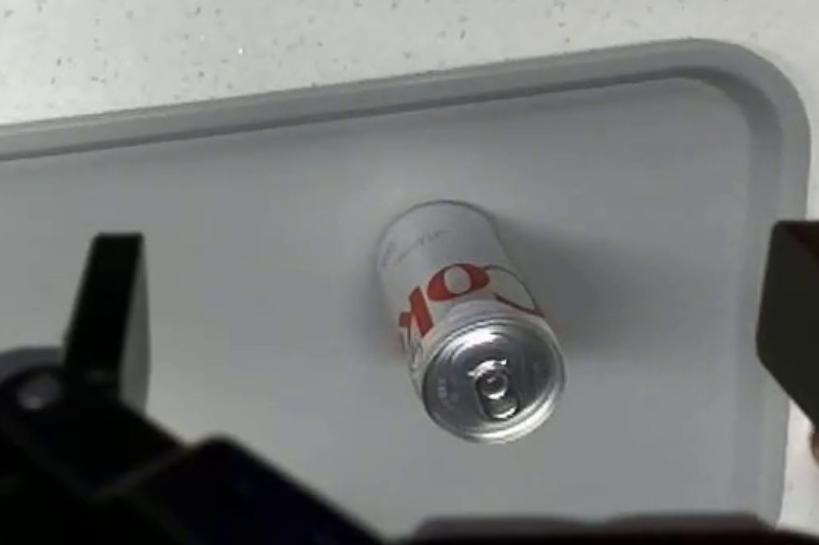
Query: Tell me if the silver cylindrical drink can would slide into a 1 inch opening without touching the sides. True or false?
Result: False.
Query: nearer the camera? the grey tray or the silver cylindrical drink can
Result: The silver cylindrical drink can.
